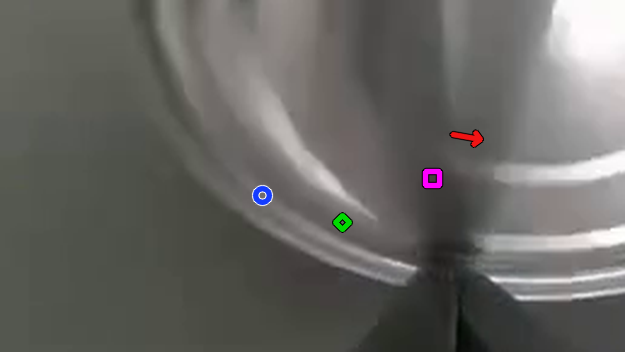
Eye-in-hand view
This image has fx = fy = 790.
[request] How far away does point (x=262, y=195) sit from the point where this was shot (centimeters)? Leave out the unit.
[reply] 12.9
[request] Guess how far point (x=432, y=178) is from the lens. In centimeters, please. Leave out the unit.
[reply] 12.6
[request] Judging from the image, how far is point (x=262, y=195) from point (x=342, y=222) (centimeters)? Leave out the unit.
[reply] 1.4
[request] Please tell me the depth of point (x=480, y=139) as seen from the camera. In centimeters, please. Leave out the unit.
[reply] 12.4
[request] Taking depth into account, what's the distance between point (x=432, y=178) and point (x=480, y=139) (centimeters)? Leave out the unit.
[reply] 1.0
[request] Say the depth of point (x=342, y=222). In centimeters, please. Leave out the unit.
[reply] 12.9
